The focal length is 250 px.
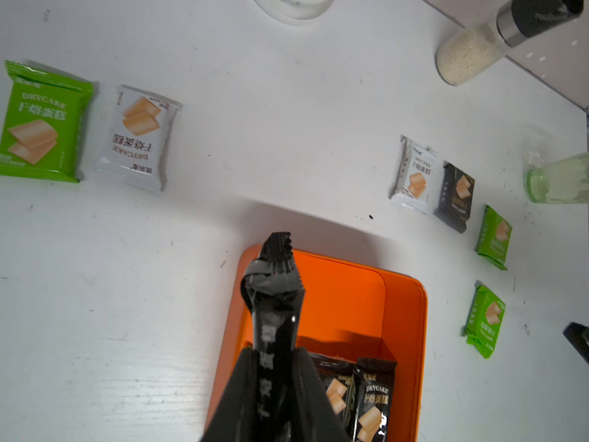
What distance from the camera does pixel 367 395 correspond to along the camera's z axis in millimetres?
254

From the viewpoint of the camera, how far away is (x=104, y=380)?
19.2 centimetres

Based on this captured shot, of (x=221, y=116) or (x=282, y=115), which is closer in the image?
(x=221, y=116)

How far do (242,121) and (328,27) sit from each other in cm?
17.4

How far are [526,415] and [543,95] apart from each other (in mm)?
521

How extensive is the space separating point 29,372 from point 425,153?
0.45m

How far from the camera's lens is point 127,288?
203 mm

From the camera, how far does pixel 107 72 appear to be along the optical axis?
210mm

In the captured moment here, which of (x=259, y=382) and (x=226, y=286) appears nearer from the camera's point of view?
(x=259, y=382)

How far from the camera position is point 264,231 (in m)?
0.26

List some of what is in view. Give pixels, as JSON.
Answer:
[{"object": "black packet", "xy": [275, 291]}]

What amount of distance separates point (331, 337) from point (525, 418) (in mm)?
360

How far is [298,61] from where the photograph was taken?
0.960 feet

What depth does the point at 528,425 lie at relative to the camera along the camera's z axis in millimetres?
403

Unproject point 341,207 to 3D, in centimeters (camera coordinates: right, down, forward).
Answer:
(5.4, -1.5, 30.0)

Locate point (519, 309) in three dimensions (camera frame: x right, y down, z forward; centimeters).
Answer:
(35.0, 12.9, 41.8)

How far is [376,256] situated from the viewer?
31.5cm

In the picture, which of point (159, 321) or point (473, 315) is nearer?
point (159, 321)
